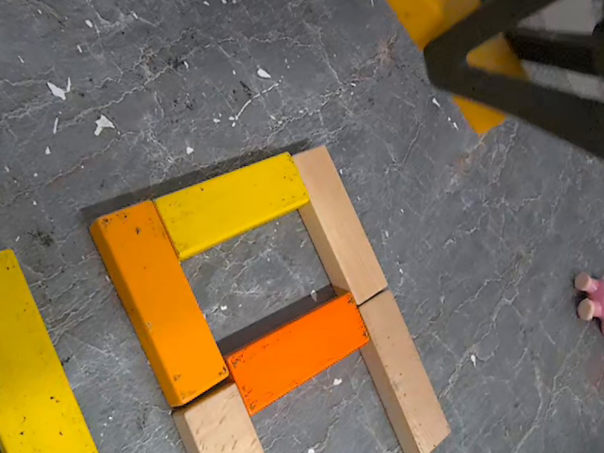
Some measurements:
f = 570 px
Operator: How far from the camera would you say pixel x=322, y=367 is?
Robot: 11.6 inches
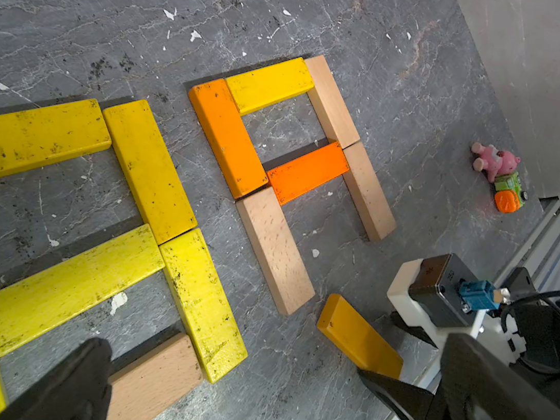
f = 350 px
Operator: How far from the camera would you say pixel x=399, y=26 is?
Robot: 17.4 inches
